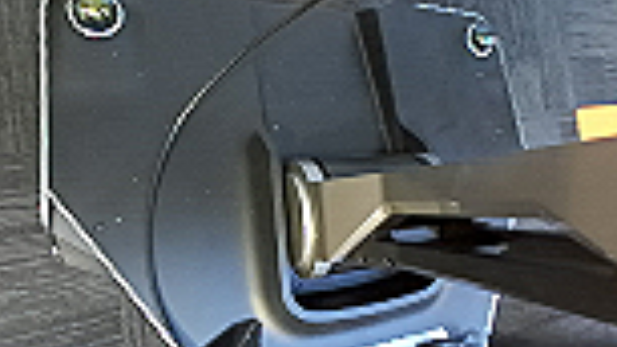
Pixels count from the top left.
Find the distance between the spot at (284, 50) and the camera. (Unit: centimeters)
51.8

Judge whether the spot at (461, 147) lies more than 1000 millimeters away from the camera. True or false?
false

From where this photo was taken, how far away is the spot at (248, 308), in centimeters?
38.0

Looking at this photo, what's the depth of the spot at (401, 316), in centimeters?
44.3

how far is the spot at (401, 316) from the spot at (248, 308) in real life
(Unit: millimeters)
193

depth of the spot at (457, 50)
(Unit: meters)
0.583

